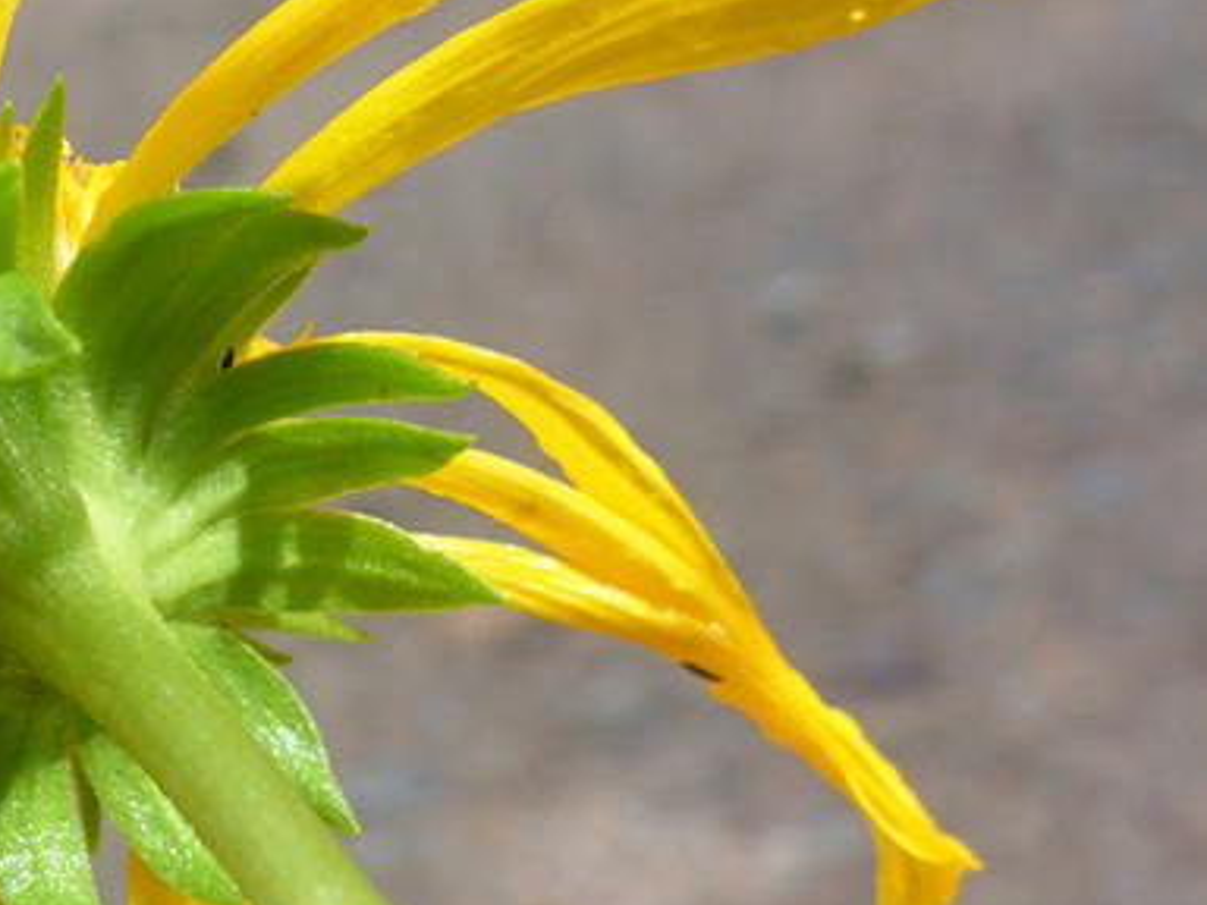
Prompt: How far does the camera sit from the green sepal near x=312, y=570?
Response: approx. 127 mm

